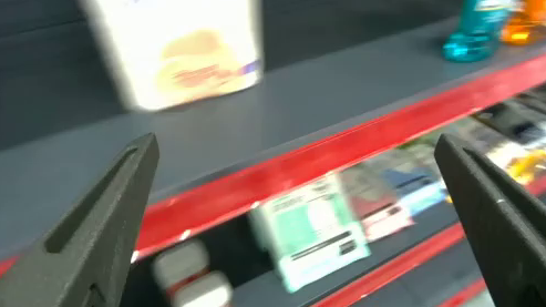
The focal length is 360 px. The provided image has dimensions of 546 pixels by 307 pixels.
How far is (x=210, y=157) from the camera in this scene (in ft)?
1.18

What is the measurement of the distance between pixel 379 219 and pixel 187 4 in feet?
1.96

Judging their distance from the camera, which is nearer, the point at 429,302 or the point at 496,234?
the point at 496,234

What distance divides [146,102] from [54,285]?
0.37 m

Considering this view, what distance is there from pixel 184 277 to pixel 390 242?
43.5 cm

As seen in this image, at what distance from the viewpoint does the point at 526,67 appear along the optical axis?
497 millimetres

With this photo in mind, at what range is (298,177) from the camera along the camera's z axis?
382 mm

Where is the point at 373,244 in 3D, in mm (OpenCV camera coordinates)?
(216, 195, 773)

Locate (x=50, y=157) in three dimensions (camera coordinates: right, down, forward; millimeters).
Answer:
(-230, 5, 371)

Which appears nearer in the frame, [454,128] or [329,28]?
[329,28]

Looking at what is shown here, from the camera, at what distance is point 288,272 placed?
2.248 feet

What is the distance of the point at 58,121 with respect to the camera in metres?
0.42

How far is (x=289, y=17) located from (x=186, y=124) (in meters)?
0.32

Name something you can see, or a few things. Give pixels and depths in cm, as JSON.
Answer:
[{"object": "paper pack", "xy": [178, 27], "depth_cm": 37.1}]

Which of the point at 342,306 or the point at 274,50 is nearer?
the point at 274,50

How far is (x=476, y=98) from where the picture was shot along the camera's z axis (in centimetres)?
47.0

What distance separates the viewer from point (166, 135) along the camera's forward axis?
389 mm

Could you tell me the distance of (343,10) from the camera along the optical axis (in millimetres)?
632
